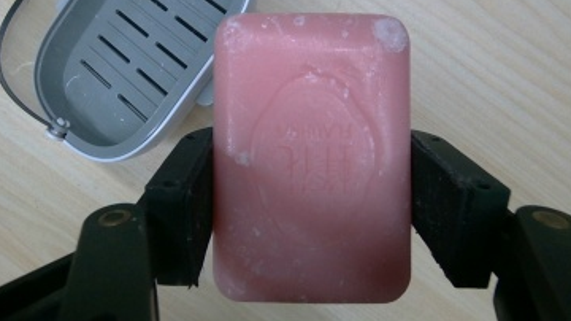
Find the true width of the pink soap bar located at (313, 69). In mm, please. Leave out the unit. 49
